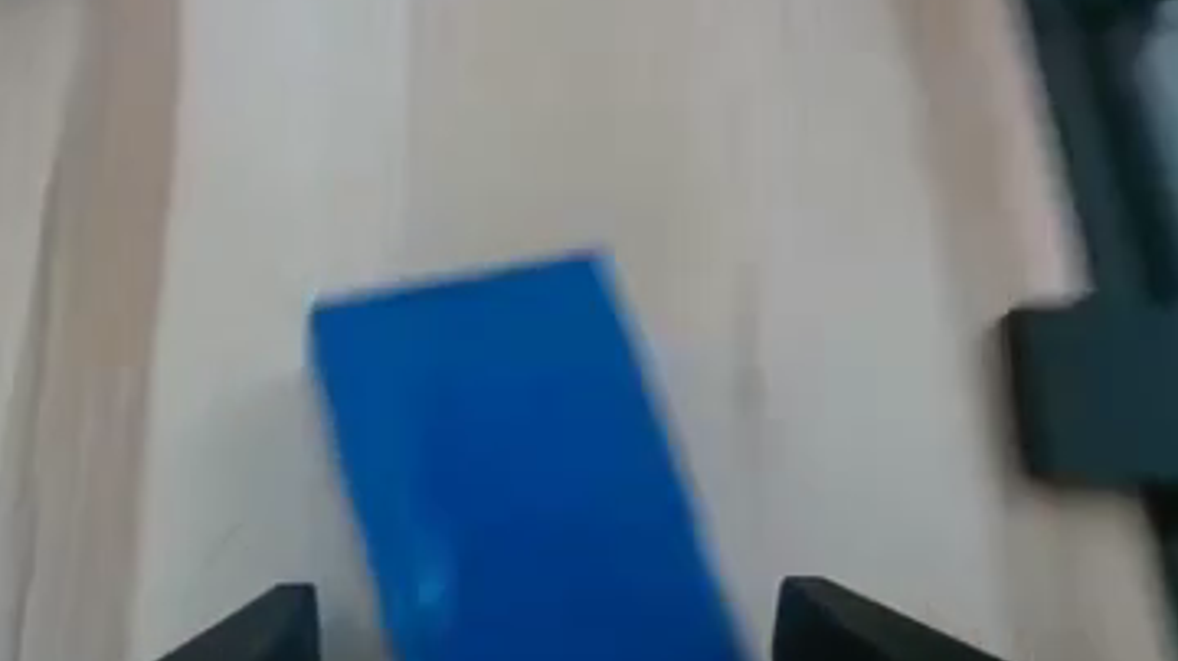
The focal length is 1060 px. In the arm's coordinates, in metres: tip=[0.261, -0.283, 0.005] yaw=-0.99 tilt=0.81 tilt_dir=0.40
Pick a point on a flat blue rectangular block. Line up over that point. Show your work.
Flat blue rectangular block: at (541, 564)
Going straight down, the gripper lands at: (563, 626)
Error right in the image ≈ -0.003 m
Error up in the image ≈ 0.007 m
Image right, in the arm's axes = (cos(yaw), sin(yaw)) = (cos(-0.99), sin(-0.99)) = (0.549, -0.836)
Image up, in the arm's axes = (-sin(yaw), cos(yaw)) = (0.836, 0.549)
Move = error right * image right + error up * image up = -0.003 * (0.549, -0.836) + 0.007 * (0.836, 0.549) = (0.004, 0.006) m
New position = tip + move = (0.261, -0.283) + (0.004, 0.006) = (0.265, -0.277) m
Length of the move = sqrt(0.004^2 + 0.006^2) = 0.007 m
Lined up already (within 0.02 m)? 0.007 < 0.02, so yes
